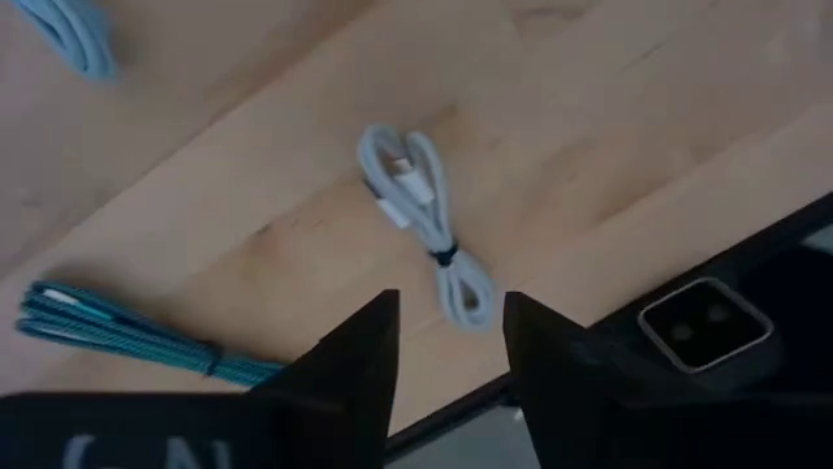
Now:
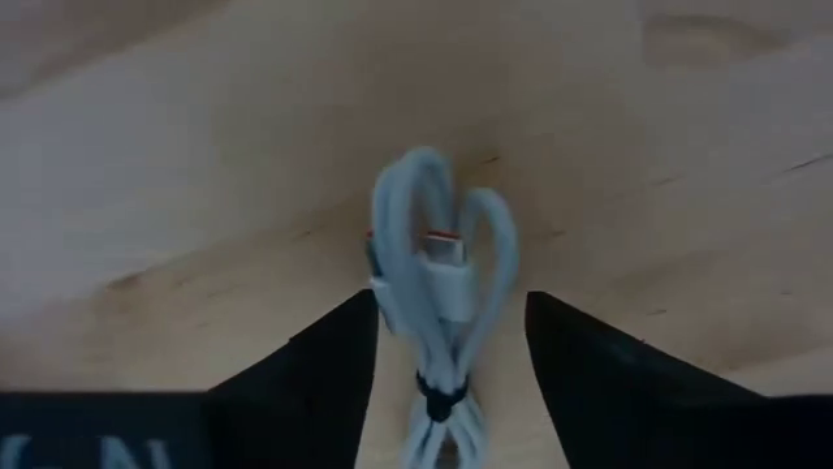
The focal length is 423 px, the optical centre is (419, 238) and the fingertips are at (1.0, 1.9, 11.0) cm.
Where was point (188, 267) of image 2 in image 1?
[296, 213]
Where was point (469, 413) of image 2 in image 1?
[466, 260]
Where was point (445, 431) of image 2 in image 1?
[457, 276]
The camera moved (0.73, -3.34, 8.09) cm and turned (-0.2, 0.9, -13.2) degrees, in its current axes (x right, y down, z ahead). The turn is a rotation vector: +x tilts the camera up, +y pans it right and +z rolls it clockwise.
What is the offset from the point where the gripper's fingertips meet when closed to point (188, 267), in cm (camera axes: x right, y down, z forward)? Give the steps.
Match in image 1: (296, 213)
Lens distortion: small
With the camera's turn undone = (296, 213) rotated by (0.2, -0.9, 13.2) degrees = (298, 183)
Parallax in x = 298 - 188 = 110 px
Pixels from centre = 298 - 419 = -121 px
Depth = (focal length * move right - pixels from centre * move ahead) / parallax = (423 * 0.73 - (-121) * 8.09) / 110 = (308.79 - (-978.89)) / 110 = 1287.68 / 110 = 11.7 cm
Right of the camera = (x - centre x) * depth / focal length = (188 - 419) * 11.7 / 423 = -6.4 cm
Down from the camera = (y - centre y) * depth / focal length = (267 - 238) * 11.7 / 423 = 0.8 cm
Offset = (right, down, depth) - fingertips = (-6.4, 0.8, 11.7) - (1.0, 1.9, 11.0) = (-7.4, -1.1, 0.7) cm
Between the fingers? no
